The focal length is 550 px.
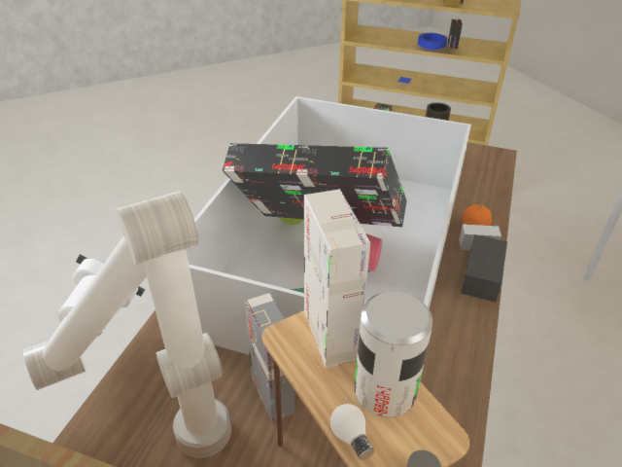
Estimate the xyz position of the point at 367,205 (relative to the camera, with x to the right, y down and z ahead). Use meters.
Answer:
(0.099, -0.048, 0.951)

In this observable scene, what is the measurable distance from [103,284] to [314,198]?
0.259 m

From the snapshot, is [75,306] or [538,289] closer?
[75,306]

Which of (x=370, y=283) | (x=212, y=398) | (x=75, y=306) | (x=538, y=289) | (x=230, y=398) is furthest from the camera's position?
(x=538, y=289)

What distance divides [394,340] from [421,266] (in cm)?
60.4

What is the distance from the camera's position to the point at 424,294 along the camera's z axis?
101.2 centimetres

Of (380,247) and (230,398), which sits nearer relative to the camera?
(230,398)

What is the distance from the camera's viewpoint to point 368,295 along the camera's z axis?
1.008 m

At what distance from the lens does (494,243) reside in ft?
3.459

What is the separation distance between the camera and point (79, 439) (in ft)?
2.577

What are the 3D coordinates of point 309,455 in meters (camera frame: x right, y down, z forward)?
(-0.002, 0.312, 0.769)

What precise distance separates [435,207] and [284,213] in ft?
1.188

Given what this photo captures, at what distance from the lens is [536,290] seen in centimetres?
202.0

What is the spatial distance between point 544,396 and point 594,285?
592mm

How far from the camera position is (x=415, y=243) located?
1.123 m

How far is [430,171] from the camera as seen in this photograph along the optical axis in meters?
1.267

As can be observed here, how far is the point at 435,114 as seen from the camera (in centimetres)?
226.8
